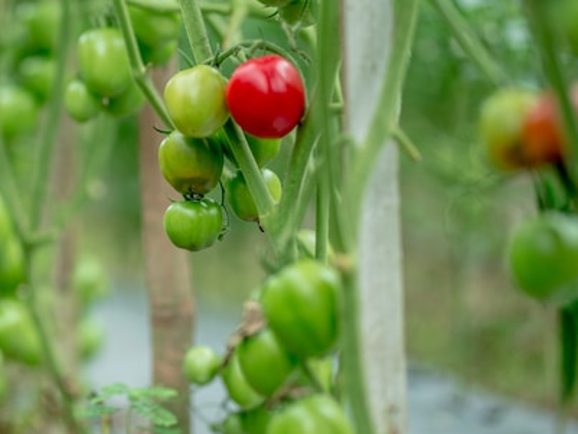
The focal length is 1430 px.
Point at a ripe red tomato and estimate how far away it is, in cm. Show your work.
Location: (267, 97)
Edge pixels: (258, 56), (276, 137)
Apparent size = sqrt((276 - 258)^2 + (137 - 56)^2) = 83 px
True size ≈ 5.3 cm
Depth = focal length * true size / apparent size = 1430 * 5.3 / 83 = 91.3 cm
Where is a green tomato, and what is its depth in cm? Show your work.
Location: (304, 307)
Edge pixels: (297, 261), (312, 356)
Apparent size = sqrt((312 - 297)^2 + (356 - 261)^2) = 96 px
True size ≈ 5.7 cm
Depth = focal length * true size / apparent size = 1430 * 5.7 / 96 = 84.9 cm
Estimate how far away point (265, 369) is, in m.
0.95
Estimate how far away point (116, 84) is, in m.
1.24
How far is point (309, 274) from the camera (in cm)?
84.3
